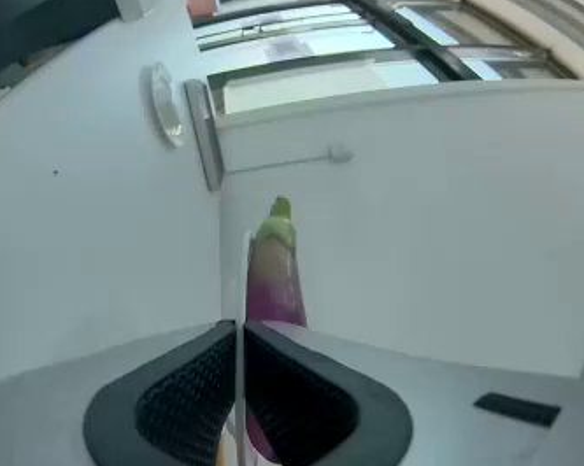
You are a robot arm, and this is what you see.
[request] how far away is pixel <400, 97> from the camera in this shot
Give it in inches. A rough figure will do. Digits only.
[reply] 50
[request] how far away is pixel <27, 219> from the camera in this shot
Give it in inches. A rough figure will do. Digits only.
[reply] 5
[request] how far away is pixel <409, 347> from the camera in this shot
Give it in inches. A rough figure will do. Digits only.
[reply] 33
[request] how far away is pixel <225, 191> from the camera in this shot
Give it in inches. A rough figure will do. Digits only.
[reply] 40
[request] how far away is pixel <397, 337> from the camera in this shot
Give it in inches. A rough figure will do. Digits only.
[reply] 34
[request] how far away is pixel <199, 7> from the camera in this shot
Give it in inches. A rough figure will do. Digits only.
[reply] 94
